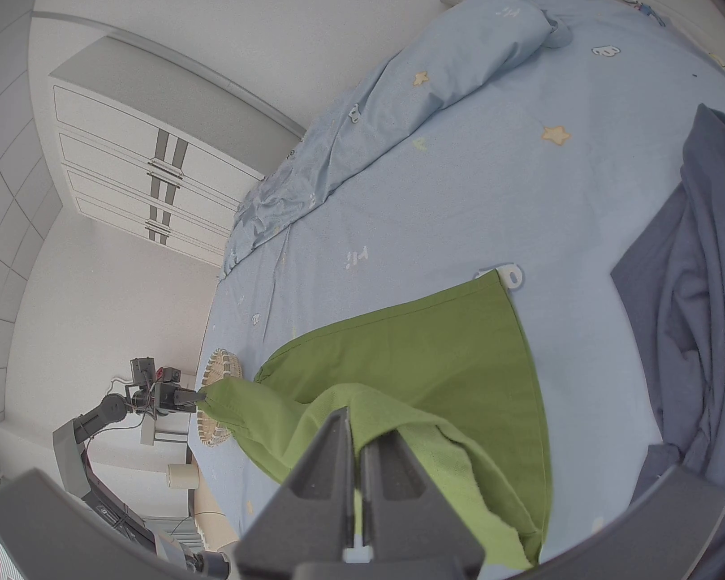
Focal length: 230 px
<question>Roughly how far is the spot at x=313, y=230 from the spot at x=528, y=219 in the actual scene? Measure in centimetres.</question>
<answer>44.6cm.</answer>
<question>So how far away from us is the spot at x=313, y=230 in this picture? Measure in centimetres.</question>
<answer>53.9cm.</answer>
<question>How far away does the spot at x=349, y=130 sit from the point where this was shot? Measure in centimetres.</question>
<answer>47.1cm.</answer>
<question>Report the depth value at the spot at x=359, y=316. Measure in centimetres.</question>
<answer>33.5cm.</answer>
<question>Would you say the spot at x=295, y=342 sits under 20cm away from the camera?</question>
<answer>No.</answer>
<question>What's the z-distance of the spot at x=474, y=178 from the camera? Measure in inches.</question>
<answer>10.6in.</answer>
